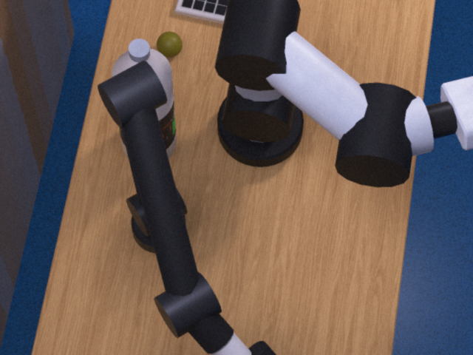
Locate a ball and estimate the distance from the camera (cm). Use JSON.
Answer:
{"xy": [169, 44], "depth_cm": 235.5}

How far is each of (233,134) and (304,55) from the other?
0.833ft

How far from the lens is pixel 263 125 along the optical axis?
7.199ft

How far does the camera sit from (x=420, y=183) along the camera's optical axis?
320.7 centimetres

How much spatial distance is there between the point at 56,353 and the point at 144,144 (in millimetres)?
446

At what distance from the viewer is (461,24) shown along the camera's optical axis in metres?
3.368

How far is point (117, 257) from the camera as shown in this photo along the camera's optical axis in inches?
88.59

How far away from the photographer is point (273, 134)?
2.216 metres

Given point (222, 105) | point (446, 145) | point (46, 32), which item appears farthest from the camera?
point (446, 145)

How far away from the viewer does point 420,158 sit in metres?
3.230

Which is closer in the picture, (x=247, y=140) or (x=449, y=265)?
(x=247, y=140)

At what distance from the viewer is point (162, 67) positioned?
209.3 cm

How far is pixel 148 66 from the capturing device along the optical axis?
1.897 m

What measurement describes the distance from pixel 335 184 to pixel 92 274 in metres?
0.409

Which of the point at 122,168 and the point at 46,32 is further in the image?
the point at 46,32

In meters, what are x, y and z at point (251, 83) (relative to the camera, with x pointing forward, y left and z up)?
(2.077, -0.022, 0.134)

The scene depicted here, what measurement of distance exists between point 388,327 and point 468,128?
360 millimetres

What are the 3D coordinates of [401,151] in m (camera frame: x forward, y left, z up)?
(2.009, -0.229, 0.036)
